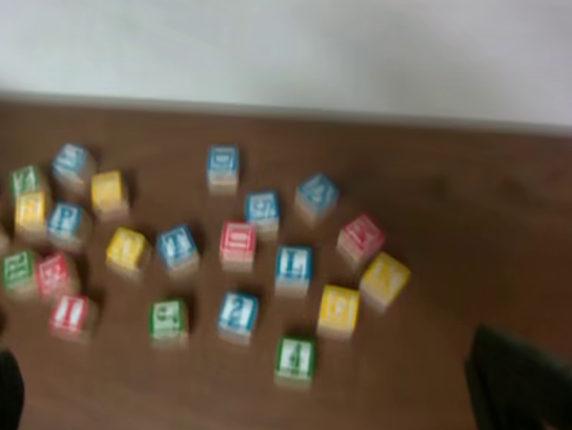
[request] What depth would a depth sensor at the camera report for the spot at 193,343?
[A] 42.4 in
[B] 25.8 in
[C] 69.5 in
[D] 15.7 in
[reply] D
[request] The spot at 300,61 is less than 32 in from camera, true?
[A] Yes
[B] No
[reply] A
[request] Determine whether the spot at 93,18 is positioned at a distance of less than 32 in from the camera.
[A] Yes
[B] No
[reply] A
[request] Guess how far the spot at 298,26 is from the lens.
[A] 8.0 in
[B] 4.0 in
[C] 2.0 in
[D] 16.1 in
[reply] D
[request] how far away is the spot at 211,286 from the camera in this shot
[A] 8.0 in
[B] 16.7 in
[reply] B
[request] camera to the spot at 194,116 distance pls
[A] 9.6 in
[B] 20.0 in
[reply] B
